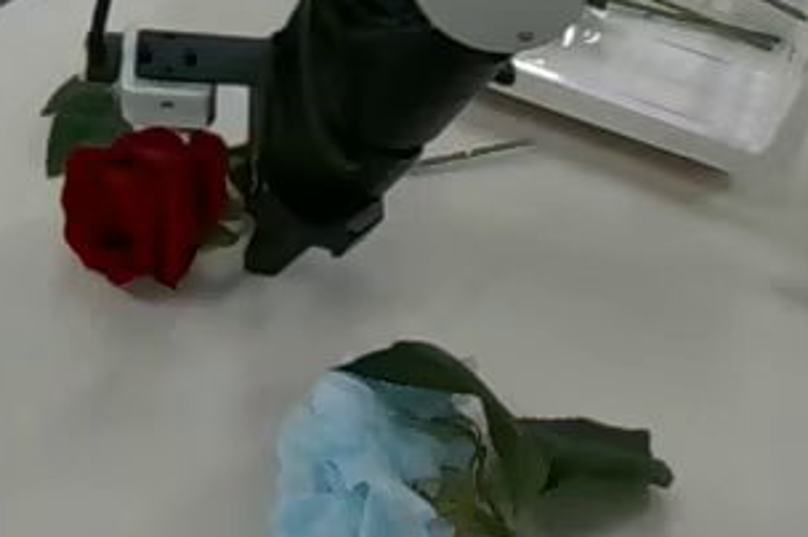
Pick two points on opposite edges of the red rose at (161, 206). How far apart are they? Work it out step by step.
Actual size ≈ 7.9 cm
Edges: (62, 202), (221, 210)
Size in the image = √((221 - 62)² + (210 - 202)²) = 159 px
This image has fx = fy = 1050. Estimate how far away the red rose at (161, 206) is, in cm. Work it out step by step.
Depth = focal length · actual size / size in the image = 1050 · 7.9 / 159 = 52.2 cm
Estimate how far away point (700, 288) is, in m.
0.633
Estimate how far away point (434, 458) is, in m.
0.433
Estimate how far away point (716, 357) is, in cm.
59.0
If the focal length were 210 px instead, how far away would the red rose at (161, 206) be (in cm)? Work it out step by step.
Depth = focal length · actual size / size in the image = 210 · 7.9 / 159 = 10.4 cm
